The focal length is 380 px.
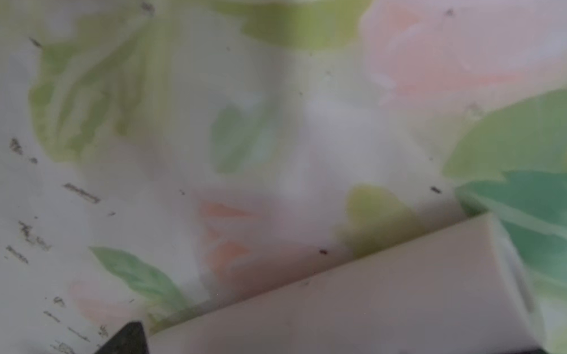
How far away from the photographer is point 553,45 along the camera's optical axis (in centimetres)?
5.9

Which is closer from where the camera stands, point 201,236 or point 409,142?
point 409,142

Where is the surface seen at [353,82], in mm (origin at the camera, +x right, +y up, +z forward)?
(14, 18, 75)

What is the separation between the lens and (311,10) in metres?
0.069

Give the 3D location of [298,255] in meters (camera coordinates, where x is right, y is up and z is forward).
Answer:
(0.005, -0.020, 0.109)

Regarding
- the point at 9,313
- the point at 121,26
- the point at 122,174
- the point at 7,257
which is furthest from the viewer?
the point at 9,313

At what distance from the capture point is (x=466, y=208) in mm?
83

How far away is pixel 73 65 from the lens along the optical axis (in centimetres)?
9.4

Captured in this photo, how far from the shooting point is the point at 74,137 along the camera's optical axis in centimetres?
10.8

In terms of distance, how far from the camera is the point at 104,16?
0.083 metres

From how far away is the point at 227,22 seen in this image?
7.5 centimetres

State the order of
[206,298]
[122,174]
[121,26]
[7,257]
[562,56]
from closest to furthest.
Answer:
[562,56] → [121,26] → [122,174] → [206,298] → [7,257]

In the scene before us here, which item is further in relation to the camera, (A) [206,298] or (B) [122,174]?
(A) [206,298]

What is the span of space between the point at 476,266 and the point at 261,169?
0.170 ft

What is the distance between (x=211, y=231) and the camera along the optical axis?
4.50 inches

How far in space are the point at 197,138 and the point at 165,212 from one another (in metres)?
0.030

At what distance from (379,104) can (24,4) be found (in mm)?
81

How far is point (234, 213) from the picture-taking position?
0.351 ft

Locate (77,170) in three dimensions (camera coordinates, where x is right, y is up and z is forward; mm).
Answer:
(-58, 3, 116)

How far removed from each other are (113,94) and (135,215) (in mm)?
38

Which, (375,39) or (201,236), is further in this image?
(201,236)

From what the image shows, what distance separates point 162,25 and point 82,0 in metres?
0.018

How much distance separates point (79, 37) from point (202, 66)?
30mm
